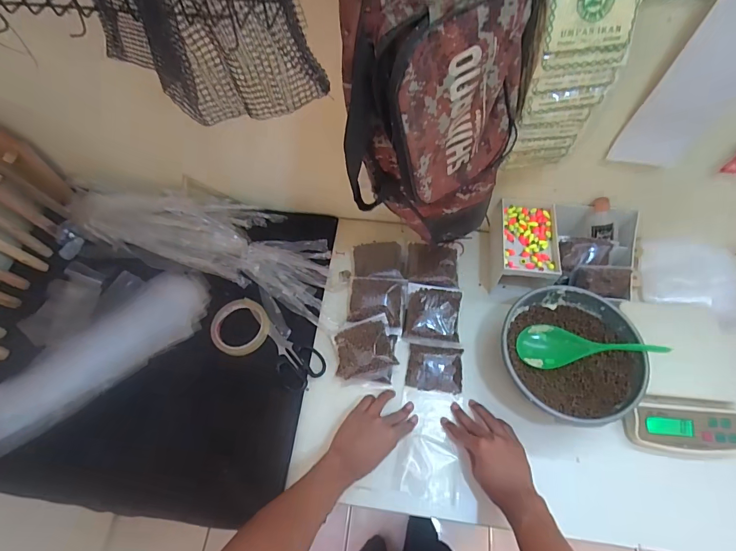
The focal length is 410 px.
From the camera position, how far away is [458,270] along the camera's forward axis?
758mm

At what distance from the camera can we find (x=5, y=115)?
2.291ft

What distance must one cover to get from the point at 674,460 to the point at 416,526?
0.744 meters

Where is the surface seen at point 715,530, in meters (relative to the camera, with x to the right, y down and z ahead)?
(0.472, 0.346, 0.553)

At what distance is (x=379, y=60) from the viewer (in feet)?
1.144

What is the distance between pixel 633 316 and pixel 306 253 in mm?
590

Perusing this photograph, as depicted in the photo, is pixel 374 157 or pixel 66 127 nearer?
pixel 374 157

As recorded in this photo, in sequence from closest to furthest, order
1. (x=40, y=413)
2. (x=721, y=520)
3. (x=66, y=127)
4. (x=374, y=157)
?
1. (x=374, y=157)
2. (x=721, y=520)
3. (x=40, y=413)
4. (x=66, y=127)

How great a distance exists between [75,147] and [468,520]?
35.57 inches

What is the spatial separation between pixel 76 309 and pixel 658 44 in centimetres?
92.3

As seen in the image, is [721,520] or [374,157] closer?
[374,157]

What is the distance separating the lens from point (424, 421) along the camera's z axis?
62.9 centimetres

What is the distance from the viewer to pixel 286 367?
0.662 m

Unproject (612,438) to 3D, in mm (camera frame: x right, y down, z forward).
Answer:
(362, 242, 603)

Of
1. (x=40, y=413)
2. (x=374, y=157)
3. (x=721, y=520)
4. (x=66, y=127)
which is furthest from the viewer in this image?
(x=66, y=127)

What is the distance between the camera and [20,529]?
0.859 metres

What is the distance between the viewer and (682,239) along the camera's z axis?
706 millimetres

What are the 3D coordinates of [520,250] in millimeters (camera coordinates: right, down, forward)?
(253, -41, 674)

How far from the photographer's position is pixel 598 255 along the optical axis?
0.692m

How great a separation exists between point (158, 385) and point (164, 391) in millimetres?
15

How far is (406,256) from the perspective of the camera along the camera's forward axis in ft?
2.435

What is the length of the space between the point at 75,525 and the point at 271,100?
121.5 centimetres

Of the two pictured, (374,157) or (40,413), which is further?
(40,413)
